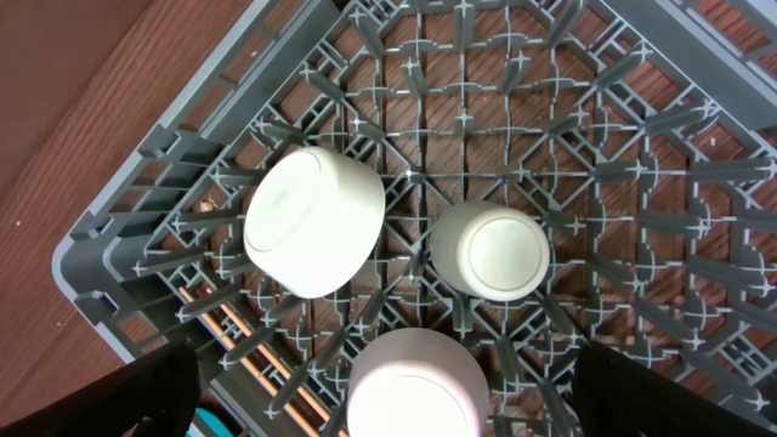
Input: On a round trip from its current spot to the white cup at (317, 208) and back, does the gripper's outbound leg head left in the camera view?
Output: yes
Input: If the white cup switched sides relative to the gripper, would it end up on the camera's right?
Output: yes
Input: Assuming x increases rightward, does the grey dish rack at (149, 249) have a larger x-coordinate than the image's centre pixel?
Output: no
